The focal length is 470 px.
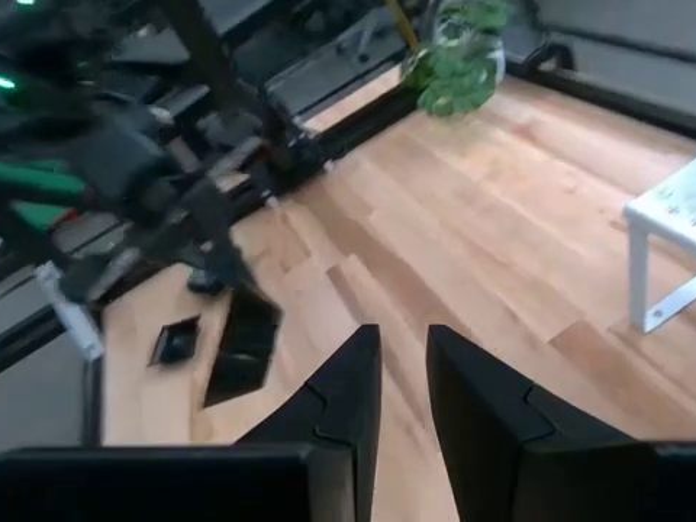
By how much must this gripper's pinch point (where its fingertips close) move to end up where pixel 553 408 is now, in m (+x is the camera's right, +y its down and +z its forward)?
(0.014, 0.002, -0.044)

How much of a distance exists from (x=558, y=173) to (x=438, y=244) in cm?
16.4

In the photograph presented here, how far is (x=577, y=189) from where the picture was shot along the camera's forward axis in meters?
0.51

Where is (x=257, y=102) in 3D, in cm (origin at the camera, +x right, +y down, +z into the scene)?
(-12.6, -22.2, 66.1)

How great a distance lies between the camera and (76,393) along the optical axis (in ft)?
2.04

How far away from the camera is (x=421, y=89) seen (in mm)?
682

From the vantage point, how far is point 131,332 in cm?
66.5

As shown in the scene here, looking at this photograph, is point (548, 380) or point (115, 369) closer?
point (548, 380)

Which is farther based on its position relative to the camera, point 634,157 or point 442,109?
point 442,109

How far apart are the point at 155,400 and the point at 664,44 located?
2.42 meters

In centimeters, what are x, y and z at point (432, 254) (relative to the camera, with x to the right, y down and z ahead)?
(9.7, -0.8, 53.2)

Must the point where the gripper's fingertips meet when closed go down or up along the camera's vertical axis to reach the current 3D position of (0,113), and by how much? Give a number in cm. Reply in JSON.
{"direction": "up", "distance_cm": 10.3}

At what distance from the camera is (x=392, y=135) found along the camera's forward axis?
2.433 ft

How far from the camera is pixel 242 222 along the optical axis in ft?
2.44

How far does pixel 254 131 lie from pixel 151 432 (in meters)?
0.36

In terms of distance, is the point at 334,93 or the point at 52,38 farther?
the point at 334,93

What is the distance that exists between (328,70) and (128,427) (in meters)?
3.19

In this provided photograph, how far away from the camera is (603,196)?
0.49 meters

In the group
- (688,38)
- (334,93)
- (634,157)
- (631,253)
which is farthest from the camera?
(334,93)

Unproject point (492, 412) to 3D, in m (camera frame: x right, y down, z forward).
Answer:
(0.020, 0.021, 0.064)

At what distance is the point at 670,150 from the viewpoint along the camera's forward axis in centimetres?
49.1

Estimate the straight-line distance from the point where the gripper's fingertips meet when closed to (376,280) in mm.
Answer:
434

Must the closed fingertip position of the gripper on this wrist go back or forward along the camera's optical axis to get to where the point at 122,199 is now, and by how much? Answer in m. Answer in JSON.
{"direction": "forward", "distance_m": 0.214}

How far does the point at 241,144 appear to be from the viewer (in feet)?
1.15

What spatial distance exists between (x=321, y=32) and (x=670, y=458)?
4.08 meters

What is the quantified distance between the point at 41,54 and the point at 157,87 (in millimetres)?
924

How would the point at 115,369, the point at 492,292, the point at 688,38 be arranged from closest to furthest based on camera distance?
1. the point at 492,292
2. the point at 115,369
3. the point at 688,38
